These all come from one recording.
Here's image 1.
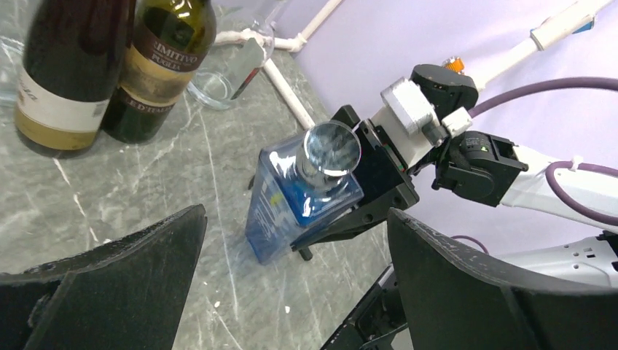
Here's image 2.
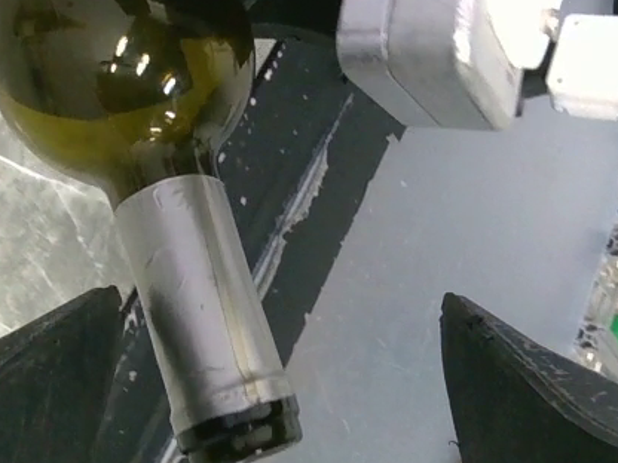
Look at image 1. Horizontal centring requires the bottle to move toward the right.
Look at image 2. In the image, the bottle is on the left.
